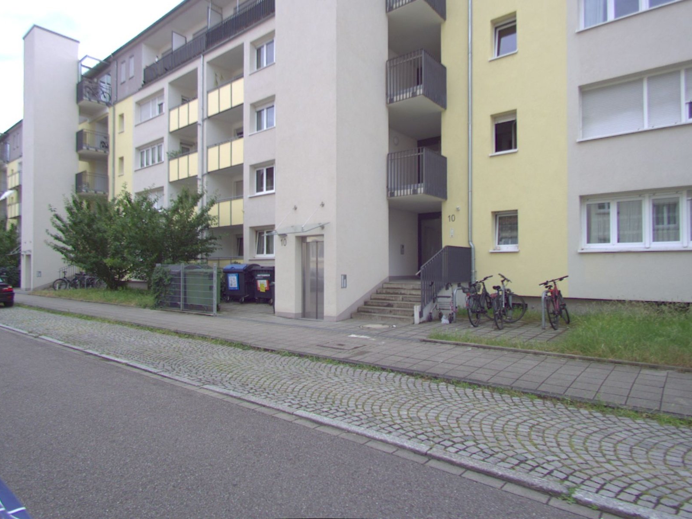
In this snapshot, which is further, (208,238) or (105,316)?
(208,238)

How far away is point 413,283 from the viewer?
45.2 feet

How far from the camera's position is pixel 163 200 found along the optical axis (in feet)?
78.6

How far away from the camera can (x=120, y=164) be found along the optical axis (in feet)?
90.8

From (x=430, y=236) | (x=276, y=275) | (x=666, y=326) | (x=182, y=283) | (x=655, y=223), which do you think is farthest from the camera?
(x=430, y=236)

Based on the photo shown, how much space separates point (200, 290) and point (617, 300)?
11394mm

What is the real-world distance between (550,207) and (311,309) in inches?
274

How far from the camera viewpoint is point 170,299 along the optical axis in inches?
557

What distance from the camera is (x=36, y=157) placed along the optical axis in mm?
26056

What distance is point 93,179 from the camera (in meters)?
29.8

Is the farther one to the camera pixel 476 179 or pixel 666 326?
pixel 476 179

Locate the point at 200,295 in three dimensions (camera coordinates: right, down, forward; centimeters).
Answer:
(-451, 108, 1311)

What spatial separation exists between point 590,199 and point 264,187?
12.7 metres

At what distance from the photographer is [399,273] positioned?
15717 millimetres

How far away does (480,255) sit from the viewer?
42.3ft

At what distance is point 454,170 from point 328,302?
5.79m

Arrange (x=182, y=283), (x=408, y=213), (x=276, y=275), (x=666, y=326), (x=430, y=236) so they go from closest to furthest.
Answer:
1. (x=666, y=326)
2. (x=182, y=283)
3. (x=276, y=275)
4. (x=408, y=213)
5. (x=430, y=236)

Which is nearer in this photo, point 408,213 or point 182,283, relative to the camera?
point 182,283

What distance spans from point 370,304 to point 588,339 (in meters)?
5.77

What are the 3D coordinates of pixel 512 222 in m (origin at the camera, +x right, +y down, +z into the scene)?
(5.69, -1.25, 15.15)

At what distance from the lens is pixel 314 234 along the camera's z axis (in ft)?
37.7

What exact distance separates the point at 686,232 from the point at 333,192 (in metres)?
8.25

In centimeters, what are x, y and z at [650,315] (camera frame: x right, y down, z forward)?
(604, 108, 891)
